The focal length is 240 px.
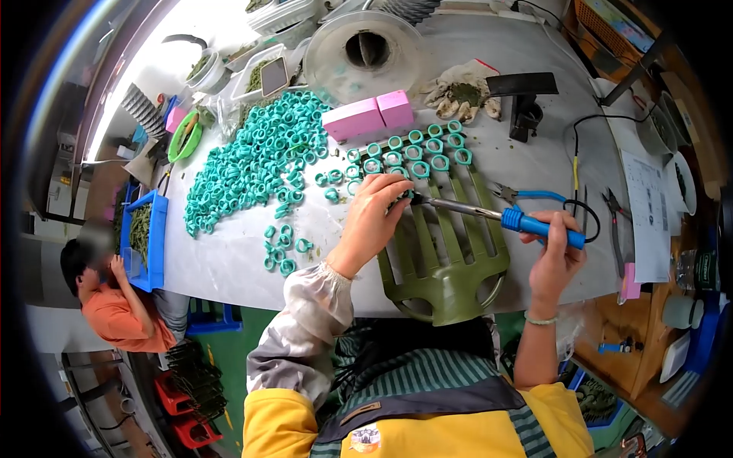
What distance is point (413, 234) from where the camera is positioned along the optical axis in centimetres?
39.0

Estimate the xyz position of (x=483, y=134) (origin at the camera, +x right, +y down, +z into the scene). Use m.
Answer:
(0.204, -0.203, 0.388)

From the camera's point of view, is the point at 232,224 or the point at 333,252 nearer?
the point at 333,252

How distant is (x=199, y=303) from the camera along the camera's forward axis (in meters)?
1.337

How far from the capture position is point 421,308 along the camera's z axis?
1.244 ft

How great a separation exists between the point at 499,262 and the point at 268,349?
0.358 meters

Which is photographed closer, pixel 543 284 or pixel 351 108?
pixel 543 284

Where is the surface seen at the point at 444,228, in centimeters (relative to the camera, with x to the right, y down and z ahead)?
(10.4, -1.8, 35.5)

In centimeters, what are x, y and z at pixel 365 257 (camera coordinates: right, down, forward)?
(-1.6, 2.3, 30.8)

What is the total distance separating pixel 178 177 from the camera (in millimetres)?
627

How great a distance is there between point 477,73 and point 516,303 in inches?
18.46

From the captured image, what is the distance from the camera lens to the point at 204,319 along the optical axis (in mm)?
1357

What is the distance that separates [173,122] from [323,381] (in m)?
1.099

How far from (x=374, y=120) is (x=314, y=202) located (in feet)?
0.649

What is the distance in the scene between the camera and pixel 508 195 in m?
0.358

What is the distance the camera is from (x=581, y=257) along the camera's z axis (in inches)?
7.81

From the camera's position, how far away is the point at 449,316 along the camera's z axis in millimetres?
303

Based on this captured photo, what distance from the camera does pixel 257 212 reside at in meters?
0.491

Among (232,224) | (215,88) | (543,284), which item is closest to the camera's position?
(543,284)

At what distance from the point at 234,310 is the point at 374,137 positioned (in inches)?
58.35

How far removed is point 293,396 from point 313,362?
87mm

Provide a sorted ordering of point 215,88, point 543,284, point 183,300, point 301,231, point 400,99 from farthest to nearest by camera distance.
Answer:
point 183,300
point 215,88
point 301,231
point 400,99
point 543,284

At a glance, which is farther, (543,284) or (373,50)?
(373,50)
